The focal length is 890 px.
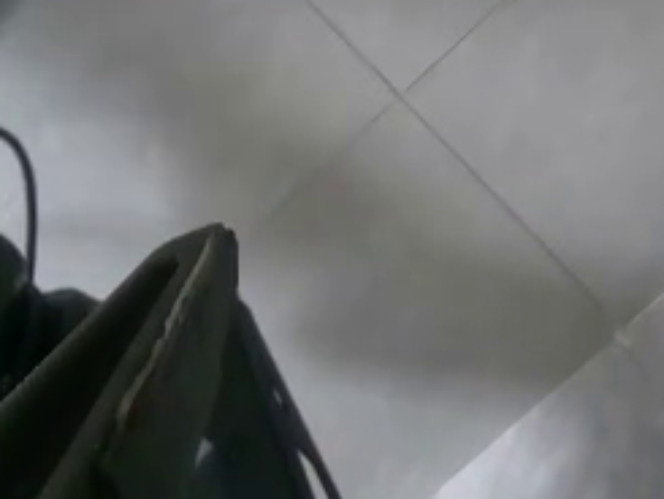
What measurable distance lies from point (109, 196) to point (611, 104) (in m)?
0.38

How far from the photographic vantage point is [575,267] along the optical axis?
786mm

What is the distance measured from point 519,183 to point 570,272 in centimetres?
12.6

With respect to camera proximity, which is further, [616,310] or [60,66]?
[616,310]

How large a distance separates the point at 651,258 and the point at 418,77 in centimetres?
31.8

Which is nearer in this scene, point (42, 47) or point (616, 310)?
point (42, 47)

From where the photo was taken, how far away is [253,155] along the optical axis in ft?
2.14

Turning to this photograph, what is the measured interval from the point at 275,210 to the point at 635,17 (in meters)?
0.30

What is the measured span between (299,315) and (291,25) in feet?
0.86

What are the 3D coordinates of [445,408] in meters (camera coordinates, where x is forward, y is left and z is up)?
(0.873, -0.113, -0.157)

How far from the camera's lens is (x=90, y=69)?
591 mm

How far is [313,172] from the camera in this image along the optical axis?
670 mm

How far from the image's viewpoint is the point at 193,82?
2.001ft

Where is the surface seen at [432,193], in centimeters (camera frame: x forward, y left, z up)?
(70.0, -8.0, 4.4)

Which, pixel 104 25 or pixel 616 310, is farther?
pixel 616 310

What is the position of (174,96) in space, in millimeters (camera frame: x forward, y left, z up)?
(613, 98, 100)

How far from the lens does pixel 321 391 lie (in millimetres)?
825

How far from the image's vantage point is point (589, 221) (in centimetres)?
75.2

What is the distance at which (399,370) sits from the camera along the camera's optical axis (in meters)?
0.82

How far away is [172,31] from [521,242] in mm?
335

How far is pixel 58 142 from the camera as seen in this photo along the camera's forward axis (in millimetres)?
624
